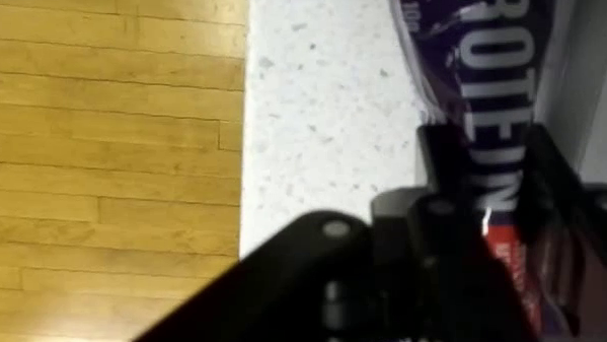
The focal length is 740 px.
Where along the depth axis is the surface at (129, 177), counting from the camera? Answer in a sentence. From where the picture was taken, the surface at (129, 177) is about 1.33 m away.
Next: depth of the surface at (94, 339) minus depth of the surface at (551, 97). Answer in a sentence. Taking the surface at (551, 97) as the reference, the surface at (94, 339) is farther away by 1.34 m.
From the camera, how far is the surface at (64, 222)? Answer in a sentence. From the lens, the surface at (64, 222) is about 1.39 m away.
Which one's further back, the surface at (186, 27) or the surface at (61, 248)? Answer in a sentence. Of the surface at (186, 27) and the surface at (61, 248), the more distant from the viewpoint is the surface at (61, 248).
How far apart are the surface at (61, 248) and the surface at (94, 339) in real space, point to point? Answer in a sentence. The straight-line distance between the surface at (61, 248) and the surface at (94, 339) is 0.24 m.
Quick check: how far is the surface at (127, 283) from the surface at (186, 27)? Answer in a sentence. The distance from the surface at (127, 283) to the surface at (186, 27) is 0.56 m.
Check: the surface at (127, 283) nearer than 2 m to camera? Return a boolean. true
